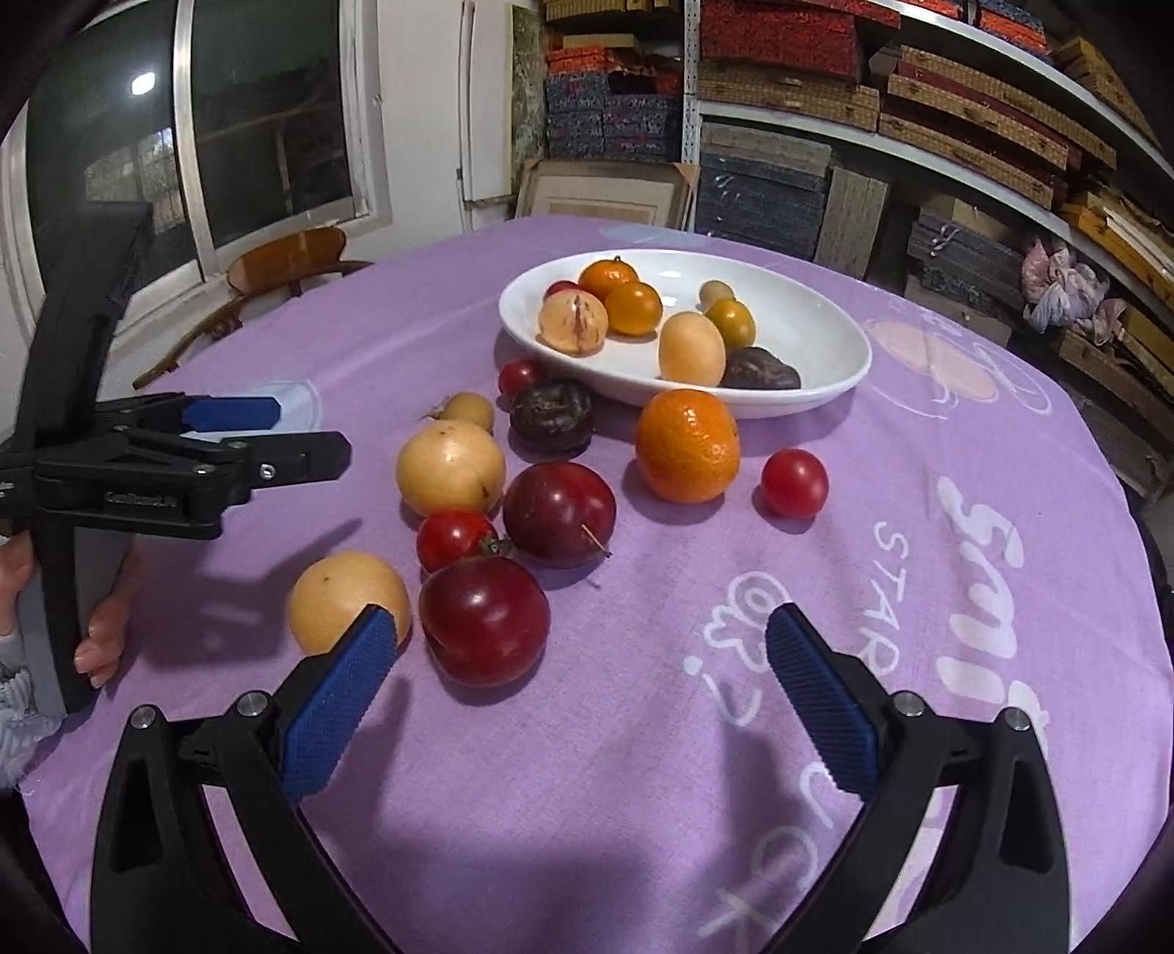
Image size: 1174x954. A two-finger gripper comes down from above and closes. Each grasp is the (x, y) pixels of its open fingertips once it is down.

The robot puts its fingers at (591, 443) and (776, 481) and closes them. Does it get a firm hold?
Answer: Yes

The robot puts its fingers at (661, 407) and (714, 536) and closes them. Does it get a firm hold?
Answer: No

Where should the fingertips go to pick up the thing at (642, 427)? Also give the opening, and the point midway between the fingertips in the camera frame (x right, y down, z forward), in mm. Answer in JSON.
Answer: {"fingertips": [[608, 455], [756, 485]], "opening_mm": 67, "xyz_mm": [44, -6, 192]}

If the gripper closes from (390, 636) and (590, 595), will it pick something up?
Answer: Yes

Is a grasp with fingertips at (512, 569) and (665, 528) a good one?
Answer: No

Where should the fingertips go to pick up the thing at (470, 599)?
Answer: [[407, 670], [580, 612]]

